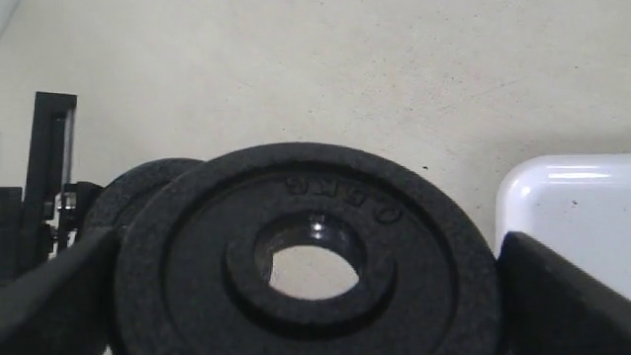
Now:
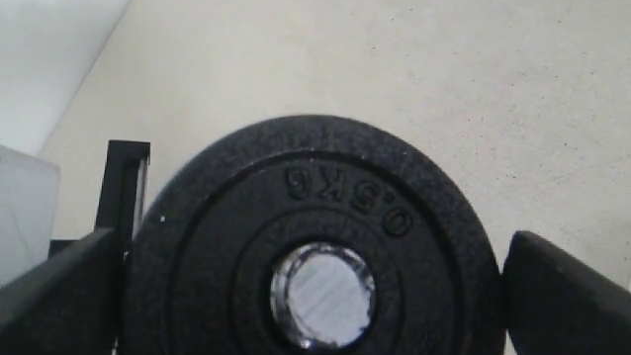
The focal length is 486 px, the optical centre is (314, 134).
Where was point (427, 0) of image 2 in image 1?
out of view
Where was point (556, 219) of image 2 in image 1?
[443, 142]
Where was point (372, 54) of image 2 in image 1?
[289, 3]
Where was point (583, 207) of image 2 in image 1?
[464, 130]
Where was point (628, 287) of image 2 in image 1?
[497, 193]
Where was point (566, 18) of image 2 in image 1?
out of view
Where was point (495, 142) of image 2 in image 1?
[396, 80]
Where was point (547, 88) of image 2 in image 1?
[439, 30]
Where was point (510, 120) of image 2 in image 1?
[409, 59]
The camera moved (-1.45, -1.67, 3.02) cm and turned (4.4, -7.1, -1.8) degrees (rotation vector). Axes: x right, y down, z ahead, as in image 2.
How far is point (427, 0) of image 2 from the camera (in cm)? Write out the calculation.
Same point in image 1: out of view, so can't triangulate
Estimated depth ≈ 42.0 cm
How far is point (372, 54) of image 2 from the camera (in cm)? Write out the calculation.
Same point in image 1: (289, 3)
Lens distortion: small
With the camera's turn undone = (289, 3) rotated by (-4.4, 7.1, 1.8) degrees = (353, 42)
Shift in x = 353 − 372 = -19 px
Pixels from centre = 353 − 314 = 39 px
Depth = (focal length × move right − pixels from centre × move ahead) / shift = (486 × (-1.45) − 39 × 3.02) / (-19) = (-704.7 − 117.78) / (-19) = -822.48 / (-19) = 43.3 cm
